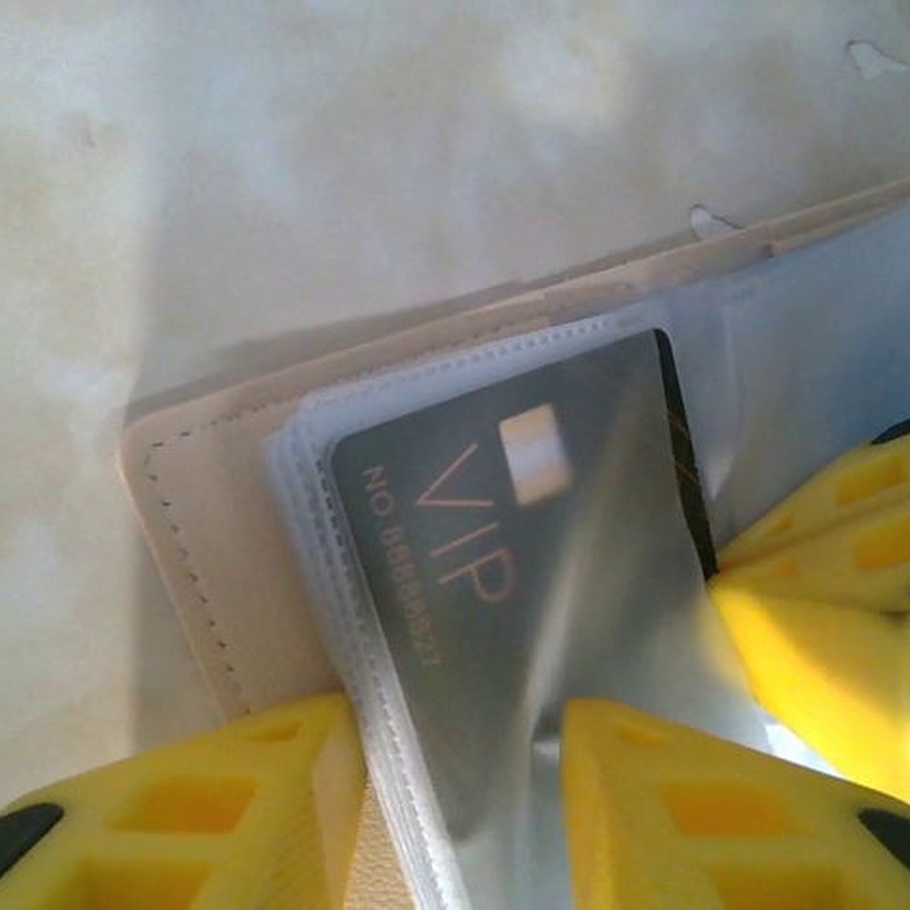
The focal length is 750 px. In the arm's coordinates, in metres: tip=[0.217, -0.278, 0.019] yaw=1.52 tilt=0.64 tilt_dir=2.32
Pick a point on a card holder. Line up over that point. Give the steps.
Card holder: at (188, 550)
Where the gripper would land: (456, 733)
Gap right in the picture: about -0.031 m
Gap up in the picture: about 0.023 m
Picture right, in the arm's axes = (cos(yaw), sin(yaw)) = (cos(1.52), sin(1.52)) = (0.051, 0.999)
Picture up, in the arm's axes = (-sin(yaw), cos(yaw)) = (-0.999, 0.051)
Move = gap right * picture right + gap up * picture up = -0.031 * (0.051, 0.999) + 0.023 * (-0.999, 0.051) = (-0.025, -0.030) m
Goal = tip + move = (0.217, -0.278) + (-0.025, -0.030) = (0.192, -0.308) m
Distance to move = sqrt((-0.025)^2 + (-0.030)^2) = 0.039 m
Lined up to begin with (within 0.02 m)? 0.039 >= 0.02, so no
